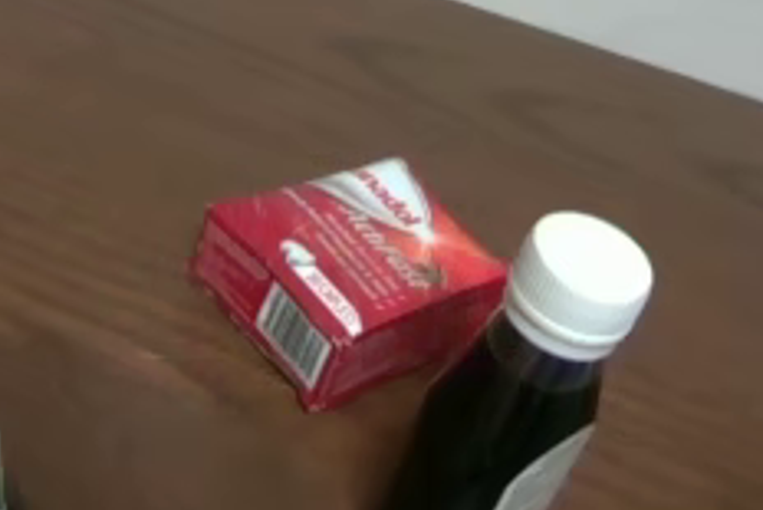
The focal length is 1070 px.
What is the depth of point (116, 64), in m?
0.48
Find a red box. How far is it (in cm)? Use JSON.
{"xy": [350, 274], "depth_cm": 33.4}
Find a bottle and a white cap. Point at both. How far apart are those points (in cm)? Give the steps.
Bottle: pixel (501, 429), depth ~ 25.6 cm
White cap: pixel (583, 271), depth ~ 24.3 cm
Difference in the image plane ~ 4.3 cm
Depth difference = 25.6 - 24.3 = 1.3 cm
Straight-line distance = sqrt(difference in the image plane**2 + depth difference**2) = sqrt(4.3**2 + 1.3**2) = 4.5 cm
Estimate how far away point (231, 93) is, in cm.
48.1
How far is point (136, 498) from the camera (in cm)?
29.0
